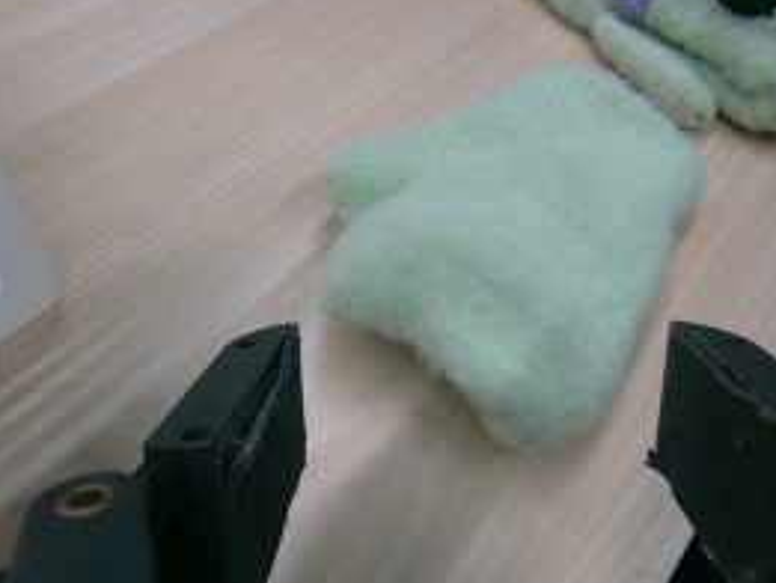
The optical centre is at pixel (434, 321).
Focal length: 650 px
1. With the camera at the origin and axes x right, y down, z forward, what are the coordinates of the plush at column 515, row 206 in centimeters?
(1.9, -2.7, 15.2)
